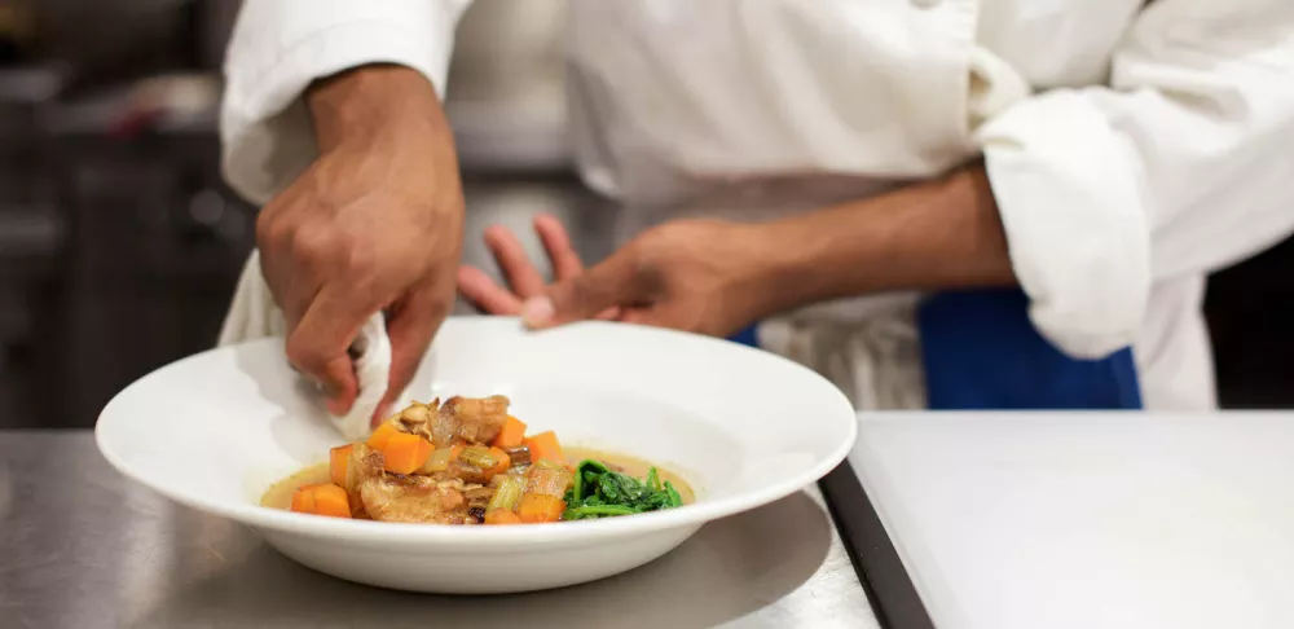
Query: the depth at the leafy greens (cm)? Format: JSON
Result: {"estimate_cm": 63.5}
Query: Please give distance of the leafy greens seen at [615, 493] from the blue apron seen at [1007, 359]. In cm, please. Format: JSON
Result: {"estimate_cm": 32.9}
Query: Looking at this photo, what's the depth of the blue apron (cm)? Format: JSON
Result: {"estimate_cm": 89.8}
